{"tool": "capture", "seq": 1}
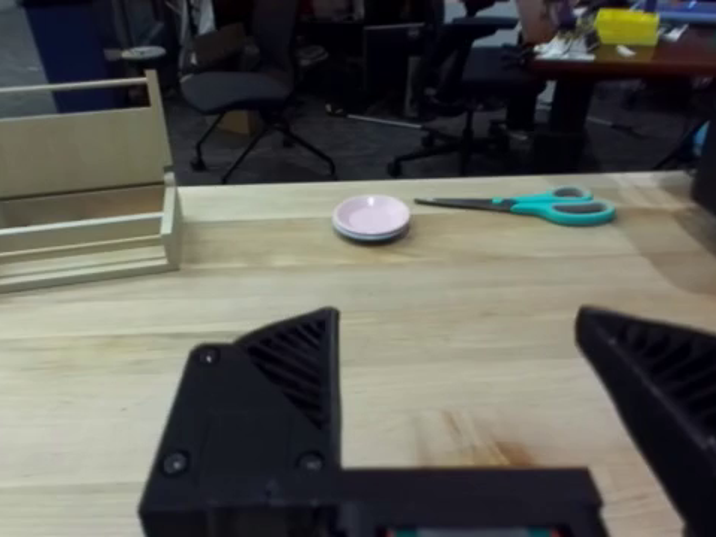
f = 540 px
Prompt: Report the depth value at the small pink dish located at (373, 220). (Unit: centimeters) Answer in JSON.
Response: {"answer_cm": 57}

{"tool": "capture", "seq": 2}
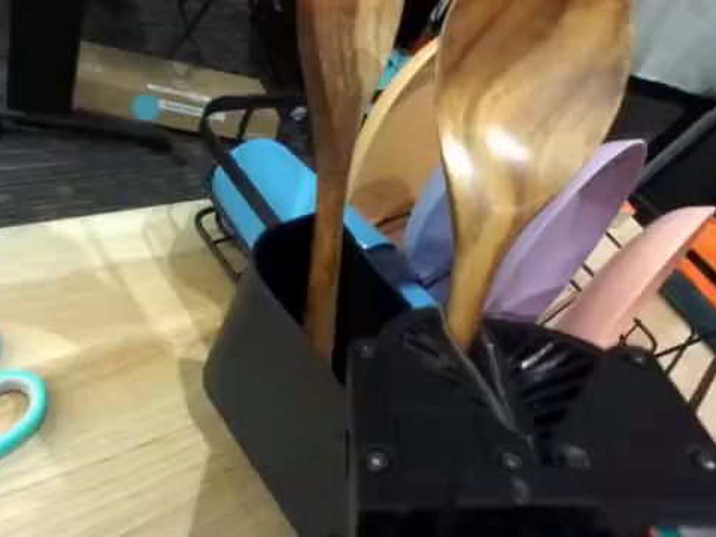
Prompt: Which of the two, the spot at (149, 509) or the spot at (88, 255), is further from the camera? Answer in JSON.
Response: {"answer": "spot at (88, 255)"}

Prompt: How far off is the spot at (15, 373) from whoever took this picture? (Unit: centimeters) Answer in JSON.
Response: {"answer_cm": 24}

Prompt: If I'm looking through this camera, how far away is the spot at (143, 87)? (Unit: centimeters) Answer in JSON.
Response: {"answer_cm": 141}

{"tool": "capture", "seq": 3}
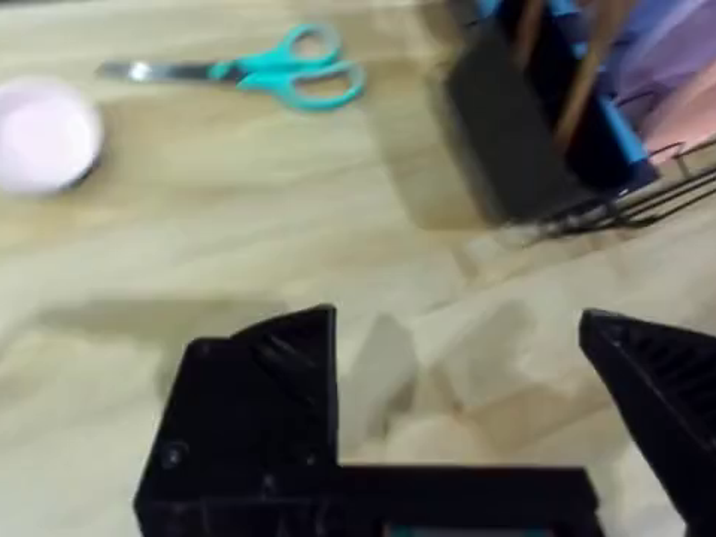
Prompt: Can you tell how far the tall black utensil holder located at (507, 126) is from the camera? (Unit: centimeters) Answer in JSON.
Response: {"answer_cm": 41}

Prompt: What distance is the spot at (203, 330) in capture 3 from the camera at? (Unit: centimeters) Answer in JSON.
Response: {"answer_cm": 40}

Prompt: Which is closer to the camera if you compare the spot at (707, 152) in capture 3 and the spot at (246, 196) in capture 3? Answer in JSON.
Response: {"answer": "spot at (246, 196) in capture 3"}

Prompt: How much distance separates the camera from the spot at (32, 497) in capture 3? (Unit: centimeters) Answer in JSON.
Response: {"answer_cm": 34}

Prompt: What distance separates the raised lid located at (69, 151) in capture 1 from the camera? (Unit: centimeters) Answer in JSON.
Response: {"answer_cm": 54}

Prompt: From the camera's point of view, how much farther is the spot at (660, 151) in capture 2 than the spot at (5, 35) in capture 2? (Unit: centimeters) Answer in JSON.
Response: {"answer_cm": 49}

